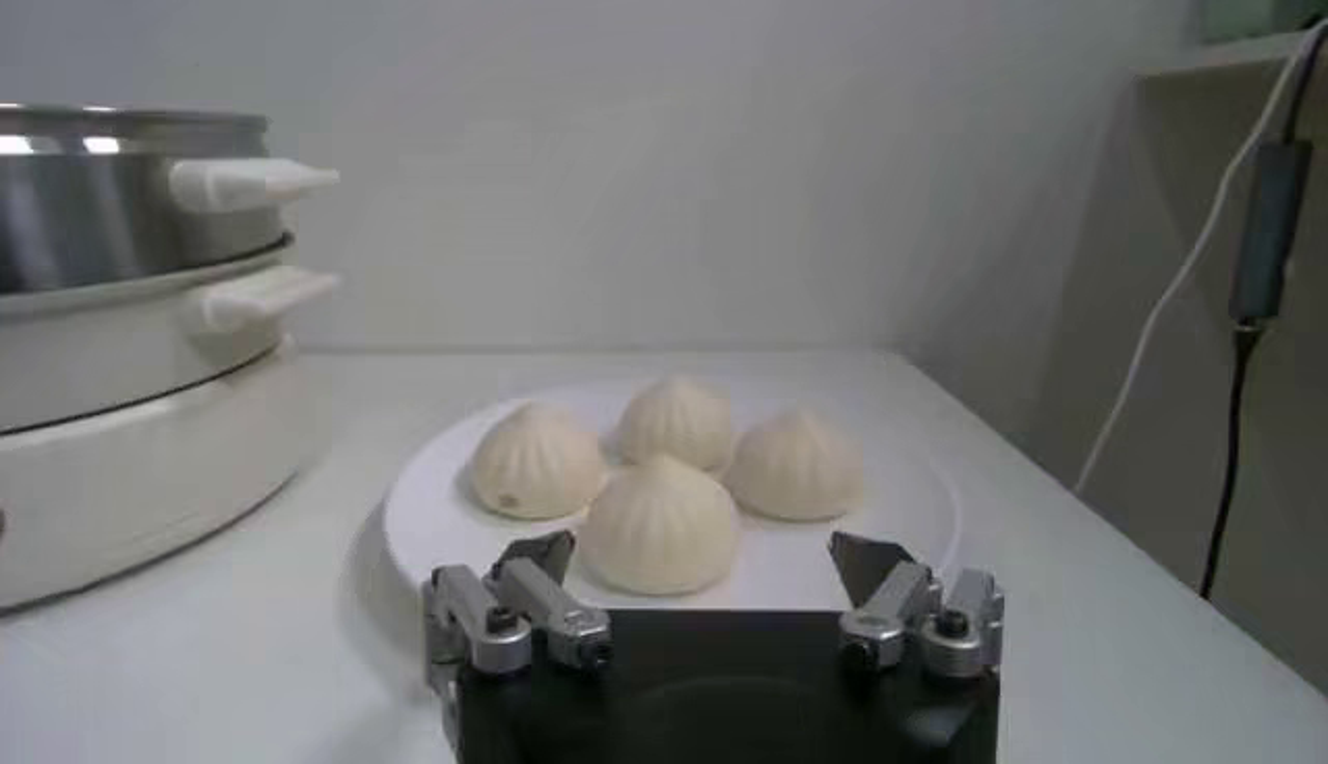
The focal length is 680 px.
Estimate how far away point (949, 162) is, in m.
0.628
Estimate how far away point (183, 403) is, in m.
0.336
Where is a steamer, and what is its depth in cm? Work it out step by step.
Position in the image: (133, 333)
Opposite edges: (169, 111), (169, 551)
Apparent span = 551 − 111 = 440 px
Actual span ≈ 21.3 cm
Depth = focal length × actual span ÷ apparent span = 680 × 21.3 ÷ 440 = 32.9 cm
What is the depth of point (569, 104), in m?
0.595
